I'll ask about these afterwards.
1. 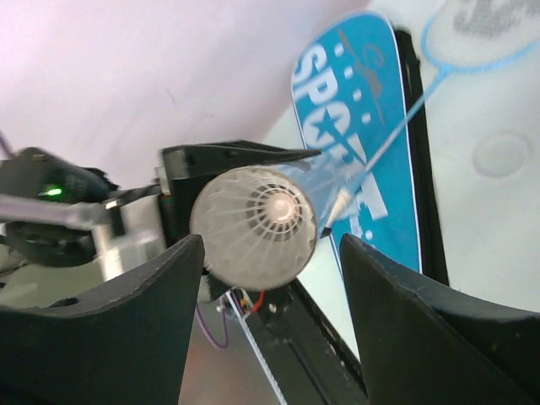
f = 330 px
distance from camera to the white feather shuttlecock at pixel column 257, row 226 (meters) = 0.19
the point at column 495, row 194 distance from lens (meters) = 0.44
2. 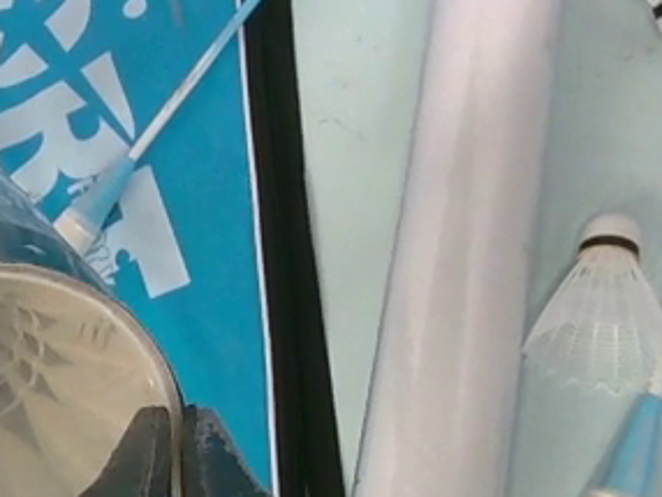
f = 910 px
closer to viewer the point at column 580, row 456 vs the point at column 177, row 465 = point at column 177, row 465
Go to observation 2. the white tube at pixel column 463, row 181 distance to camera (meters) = 0.43
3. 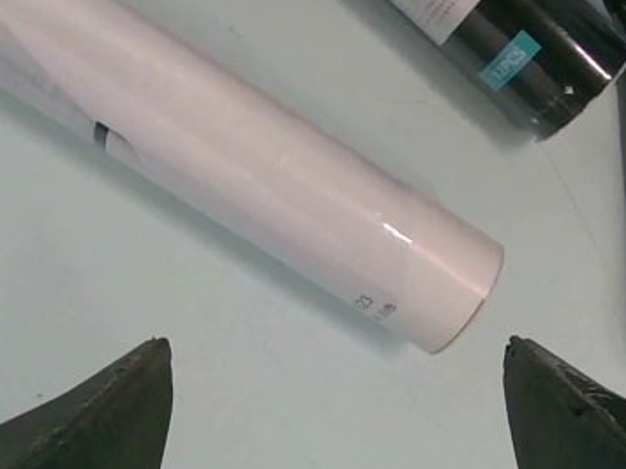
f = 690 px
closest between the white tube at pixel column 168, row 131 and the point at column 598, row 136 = white tube at pixel column 168, row 131
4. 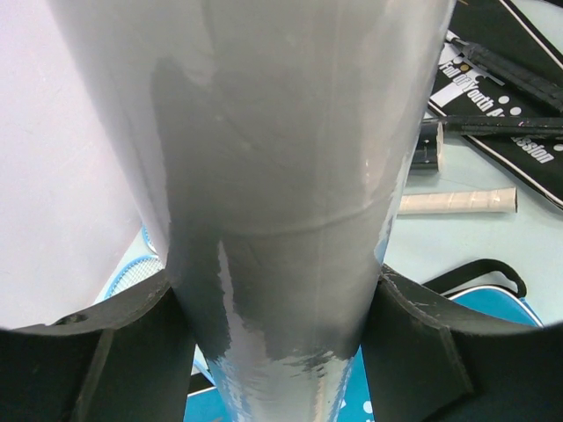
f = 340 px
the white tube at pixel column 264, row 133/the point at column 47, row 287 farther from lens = point at column 47, row 287
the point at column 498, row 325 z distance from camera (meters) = 0.06
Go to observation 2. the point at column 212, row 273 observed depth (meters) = 0.50
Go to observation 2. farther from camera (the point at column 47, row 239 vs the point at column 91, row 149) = point at column 91, row 149
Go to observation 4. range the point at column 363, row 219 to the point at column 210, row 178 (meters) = 0.03
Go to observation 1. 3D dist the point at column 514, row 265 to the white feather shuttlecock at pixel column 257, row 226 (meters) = 0.37
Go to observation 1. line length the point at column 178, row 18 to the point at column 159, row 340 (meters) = 0.66
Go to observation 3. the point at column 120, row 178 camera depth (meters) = 0.35
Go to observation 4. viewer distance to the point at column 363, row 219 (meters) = 0.07
